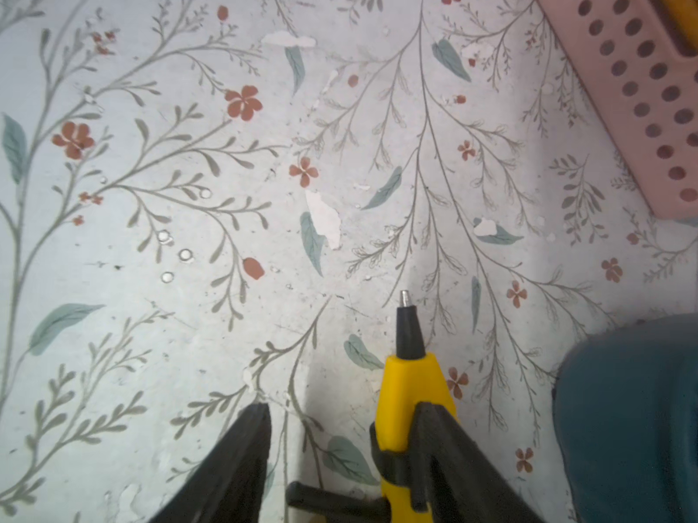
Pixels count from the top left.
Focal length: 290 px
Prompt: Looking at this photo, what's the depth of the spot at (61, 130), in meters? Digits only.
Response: 0.131

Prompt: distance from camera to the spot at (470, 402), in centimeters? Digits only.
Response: 16.1

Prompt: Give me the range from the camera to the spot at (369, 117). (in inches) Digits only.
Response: 6.8

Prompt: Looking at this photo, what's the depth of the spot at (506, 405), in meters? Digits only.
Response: 0.166

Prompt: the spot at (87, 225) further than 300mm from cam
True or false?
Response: false

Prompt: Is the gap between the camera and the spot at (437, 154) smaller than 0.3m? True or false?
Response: true

